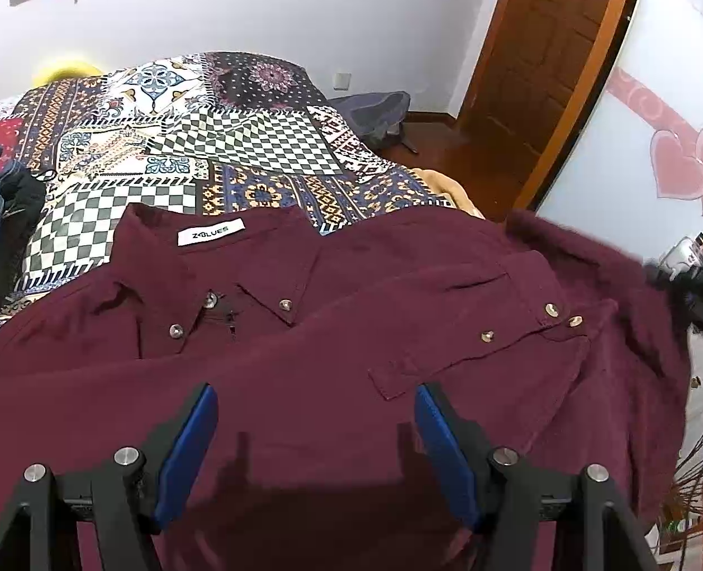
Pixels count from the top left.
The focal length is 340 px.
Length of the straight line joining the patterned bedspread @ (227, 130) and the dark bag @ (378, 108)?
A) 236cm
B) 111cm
B

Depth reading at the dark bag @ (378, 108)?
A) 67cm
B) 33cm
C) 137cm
C

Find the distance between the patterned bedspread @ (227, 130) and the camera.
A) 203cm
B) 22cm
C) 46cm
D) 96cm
C

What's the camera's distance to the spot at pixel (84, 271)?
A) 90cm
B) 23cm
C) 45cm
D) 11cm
B

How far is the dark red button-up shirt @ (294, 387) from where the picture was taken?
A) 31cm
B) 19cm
B

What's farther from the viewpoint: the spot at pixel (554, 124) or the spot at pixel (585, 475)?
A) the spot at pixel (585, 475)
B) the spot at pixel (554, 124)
B

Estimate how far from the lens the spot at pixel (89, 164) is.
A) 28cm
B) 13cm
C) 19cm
A

